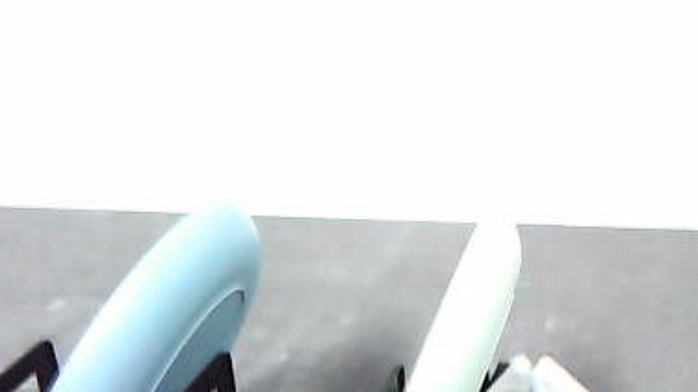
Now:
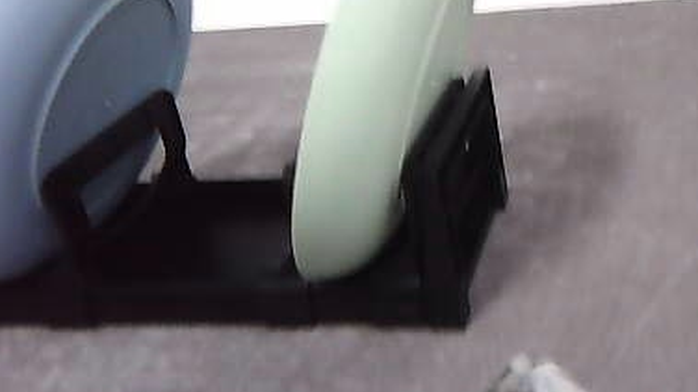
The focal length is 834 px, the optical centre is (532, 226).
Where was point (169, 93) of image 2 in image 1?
[227, 353]
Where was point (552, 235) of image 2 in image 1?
out of view
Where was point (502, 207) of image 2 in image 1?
out of view
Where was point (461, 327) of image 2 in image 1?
out of view
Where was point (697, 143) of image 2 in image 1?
out of view
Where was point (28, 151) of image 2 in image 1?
out of view
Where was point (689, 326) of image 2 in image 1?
out of view
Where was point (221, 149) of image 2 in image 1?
[258, 369]
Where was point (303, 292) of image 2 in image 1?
out of view
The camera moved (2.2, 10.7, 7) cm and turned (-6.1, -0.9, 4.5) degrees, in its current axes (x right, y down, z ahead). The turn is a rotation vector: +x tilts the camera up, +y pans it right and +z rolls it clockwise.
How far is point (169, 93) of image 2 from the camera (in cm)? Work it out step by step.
In image 1: (227, 353)
Lens distortion: small
Corrected for the turn = (227, 353) rotated by (6.1, 0.9, -4.5) degrees = (253, 285)
Parallax in y = 285 - 93 = 192 px
Pixels from centre = 285 - 226 = 59 px
Depth = (focal length * move down - pixels from centre * move ahead) / parallax = (834 * 10.7 - 59 * 7) / 192 = (8923.8 - 413) / 192 = 8510.8 / 192 = 44.3 cm
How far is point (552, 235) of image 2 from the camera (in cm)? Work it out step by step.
In image 1: out of view, so can't triangulate
Estimated depth: about 42.4 cm
